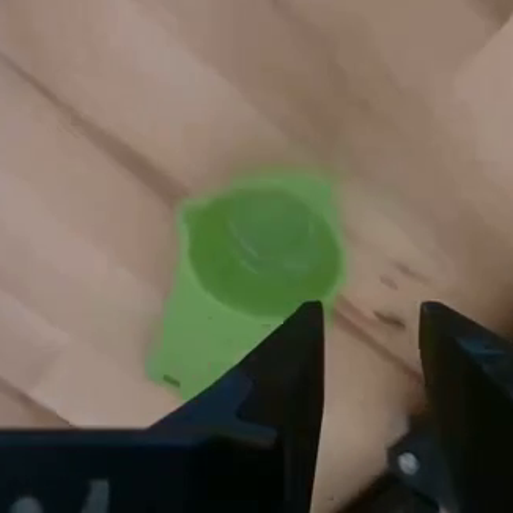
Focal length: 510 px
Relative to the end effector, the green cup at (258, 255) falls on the left.
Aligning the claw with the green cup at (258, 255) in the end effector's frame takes 38 mm to the left and 21 mm down.
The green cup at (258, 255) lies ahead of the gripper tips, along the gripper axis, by 84 mm.
